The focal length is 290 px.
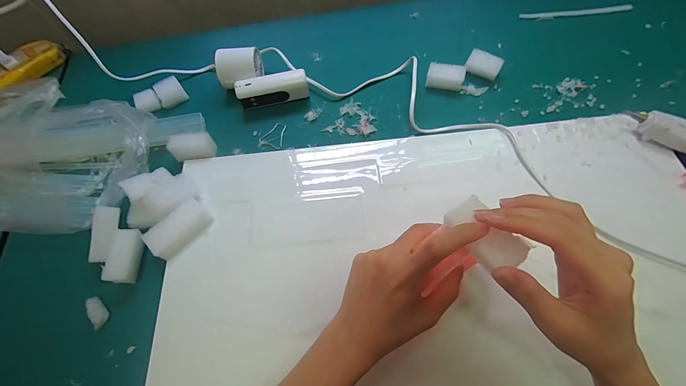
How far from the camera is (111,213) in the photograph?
0.323m

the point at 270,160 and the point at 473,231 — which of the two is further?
the point at 270,160

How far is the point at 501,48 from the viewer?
45.0 centimetres

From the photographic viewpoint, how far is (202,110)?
41.9 cm

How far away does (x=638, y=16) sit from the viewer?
45.8 centimetres

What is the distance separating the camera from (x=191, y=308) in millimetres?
298

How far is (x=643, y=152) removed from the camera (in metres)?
0.348

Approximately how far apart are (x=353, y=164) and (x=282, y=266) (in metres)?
0.147

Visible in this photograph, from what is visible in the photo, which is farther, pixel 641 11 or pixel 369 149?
pixel 641 11

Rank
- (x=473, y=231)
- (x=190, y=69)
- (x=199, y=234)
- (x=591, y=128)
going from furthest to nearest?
(x=190, y=69) > (x=591, y=128) > (x=199, y=234) > (x=473, y=231)

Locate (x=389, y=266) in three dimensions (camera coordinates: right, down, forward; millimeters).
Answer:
(33, 52, 208)

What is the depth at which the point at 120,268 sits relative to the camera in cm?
29.9

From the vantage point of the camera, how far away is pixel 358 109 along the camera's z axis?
1.343 feet

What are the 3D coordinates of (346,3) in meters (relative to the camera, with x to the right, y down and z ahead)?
(0.007, -0.407, 0.628)

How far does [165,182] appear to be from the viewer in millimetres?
340

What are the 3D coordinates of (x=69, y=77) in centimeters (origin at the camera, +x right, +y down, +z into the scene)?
(-41.4, -17.5, 44.4)

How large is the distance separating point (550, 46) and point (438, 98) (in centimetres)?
19.6

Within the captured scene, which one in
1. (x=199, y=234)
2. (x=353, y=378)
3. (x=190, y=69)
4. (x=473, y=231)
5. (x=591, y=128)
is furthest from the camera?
(x=190, y=69)

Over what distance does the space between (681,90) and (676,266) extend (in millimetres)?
264

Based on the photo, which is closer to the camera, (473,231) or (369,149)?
(473,231)

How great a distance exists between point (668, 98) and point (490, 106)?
230 millimetres

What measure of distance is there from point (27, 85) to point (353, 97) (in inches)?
15.95

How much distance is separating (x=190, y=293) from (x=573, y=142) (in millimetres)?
476
